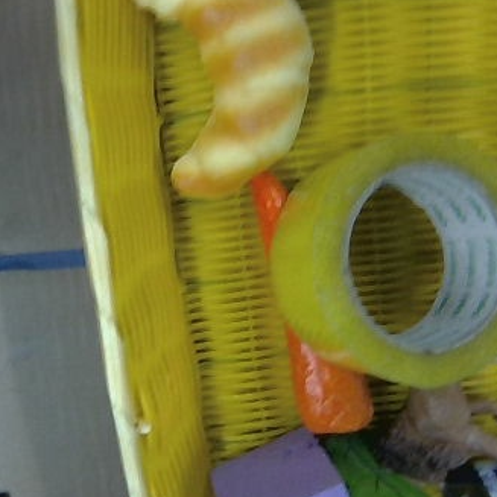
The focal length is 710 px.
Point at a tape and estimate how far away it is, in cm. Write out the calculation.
Pixel: (459, 187)
Opposite edges: (402, 136), (402, 382)
Span in the image = 382 - 136 = 246 px
Actual span ≈ 10.4 cm
Depth = focal length × actual span / span in the image = 710 × 10.4 / 246 = 30.0 cm
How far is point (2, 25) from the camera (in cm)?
34.7
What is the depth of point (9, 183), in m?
0.36
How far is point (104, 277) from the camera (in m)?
0.30
